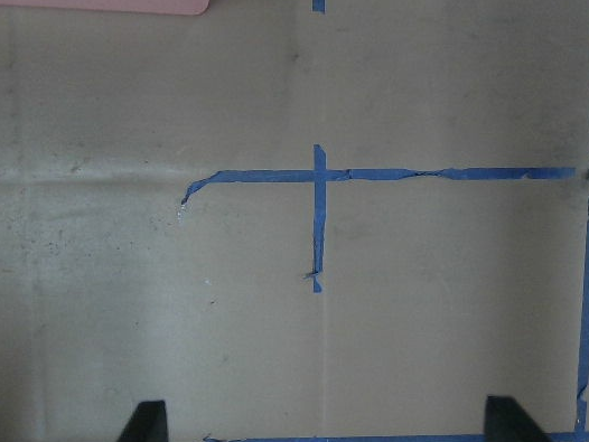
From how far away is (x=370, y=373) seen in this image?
18.29 inches

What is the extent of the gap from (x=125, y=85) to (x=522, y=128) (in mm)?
337

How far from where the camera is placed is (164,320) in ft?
1.486

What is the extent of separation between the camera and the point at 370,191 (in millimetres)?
449

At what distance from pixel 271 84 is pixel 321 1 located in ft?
0.259

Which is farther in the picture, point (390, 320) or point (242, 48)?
point (390, 320)

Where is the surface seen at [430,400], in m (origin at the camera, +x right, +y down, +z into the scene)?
(0.122, 0.161, 0.469)

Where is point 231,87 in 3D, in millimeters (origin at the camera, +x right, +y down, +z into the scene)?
(-53, -112, 435)

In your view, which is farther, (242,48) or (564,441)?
(564,441)

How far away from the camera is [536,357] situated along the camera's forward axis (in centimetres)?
46.9

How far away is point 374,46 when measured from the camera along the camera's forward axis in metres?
0.436

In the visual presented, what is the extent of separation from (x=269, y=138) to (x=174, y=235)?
0.117 m

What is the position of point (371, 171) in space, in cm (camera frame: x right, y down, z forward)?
(6.5, -4.2, 44.7)

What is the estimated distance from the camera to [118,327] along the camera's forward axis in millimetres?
452

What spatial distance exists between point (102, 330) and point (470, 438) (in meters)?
0.344

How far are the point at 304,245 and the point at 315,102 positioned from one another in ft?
0.401

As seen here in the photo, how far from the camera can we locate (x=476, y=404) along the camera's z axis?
1.546 ft

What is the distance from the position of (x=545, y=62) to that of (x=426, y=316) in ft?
0.784

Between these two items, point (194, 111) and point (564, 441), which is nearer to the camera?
point (194, 111)

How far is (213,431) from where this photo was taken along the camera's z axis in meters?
0.464

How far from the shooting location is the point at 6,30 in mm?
424
